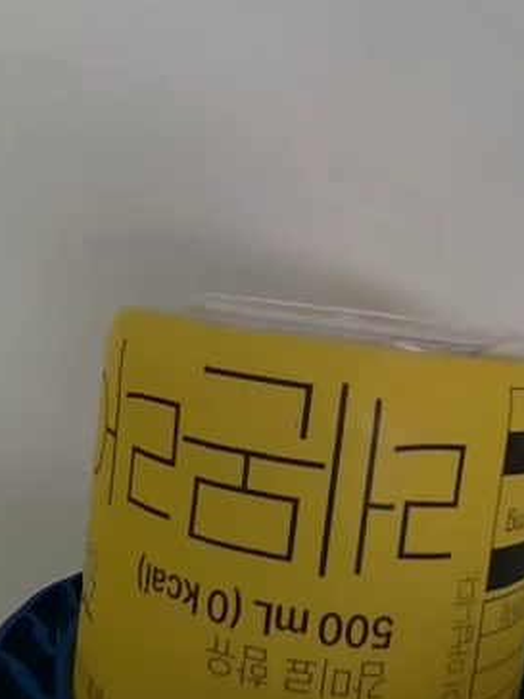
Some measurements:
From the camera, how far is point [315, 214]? 16.1 centimetres
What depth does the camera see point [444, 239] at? 15.6 centimetres
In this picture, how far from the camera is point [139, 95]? 17.0 centimetres
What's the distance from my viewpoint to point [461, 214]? 15.5 centimetres
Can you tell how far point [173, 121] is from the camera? 16.8 centimetres
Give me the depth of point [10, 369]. 17.2 centimetres
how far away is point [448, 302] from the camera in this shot 15.5 centimetres
